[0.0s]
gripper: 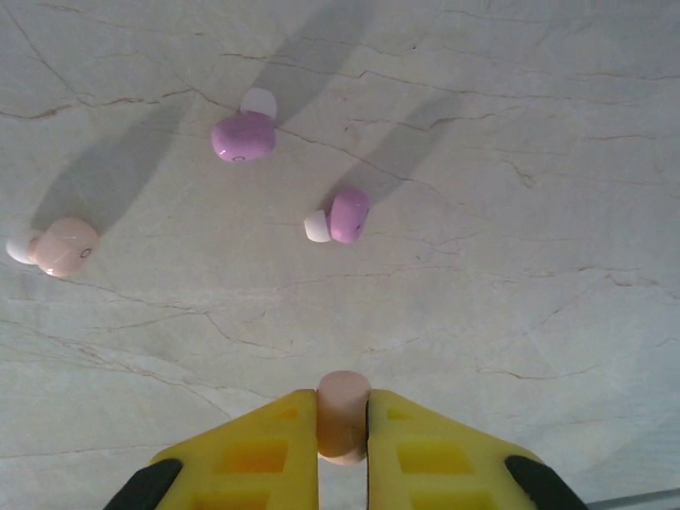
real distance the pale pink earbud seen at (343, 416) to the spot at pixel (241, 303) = 10.0 cm
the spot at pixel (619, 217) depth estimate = 20.7 cm
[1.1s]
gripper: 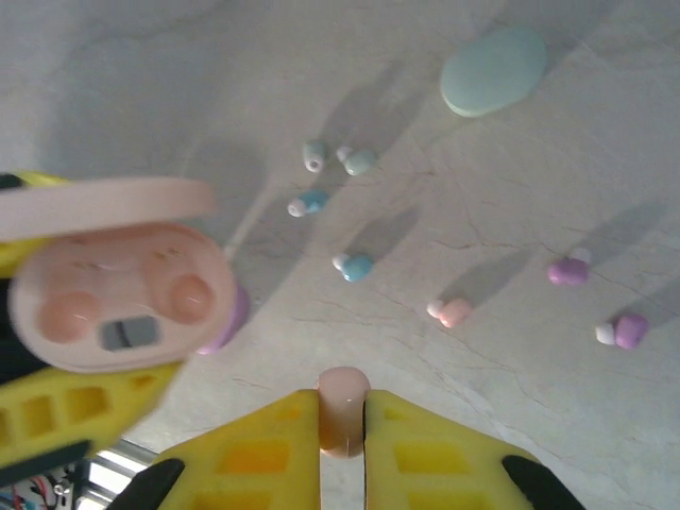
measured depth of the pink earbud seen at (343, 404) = 8.7 cm
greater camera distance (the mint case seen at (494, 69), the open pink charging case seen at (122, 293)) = the mint case
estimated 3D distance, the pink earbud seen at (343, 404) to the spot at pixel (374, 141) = 23.2 cm
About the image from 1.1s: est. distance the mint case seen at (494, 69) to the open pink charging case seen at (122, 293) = 22.9 cm
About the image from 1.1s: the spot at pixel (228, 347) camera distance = 34.0 cm
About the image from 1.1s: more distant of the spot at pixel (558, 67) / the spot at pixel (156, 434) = the spot at pixel (156, 434)
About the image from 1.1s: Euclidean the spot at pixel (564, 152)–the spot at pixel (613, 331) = 11.2 cm
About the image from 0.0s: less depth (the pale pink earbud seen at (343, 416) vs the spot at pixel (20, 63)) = the pale pink earbud seen at (343, 416)
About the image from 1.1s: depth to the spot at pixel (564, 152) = 25.5 cm
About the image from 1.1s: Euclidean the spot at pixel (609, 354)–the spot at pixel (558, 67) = 18.0 cm
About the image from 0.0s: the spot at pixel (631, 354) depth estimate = 24.8 cm
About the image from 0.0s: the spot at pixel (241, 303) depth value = 17.6 cm
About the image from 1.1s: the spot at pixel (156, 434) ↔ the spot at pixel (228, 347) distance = 11.5 cm
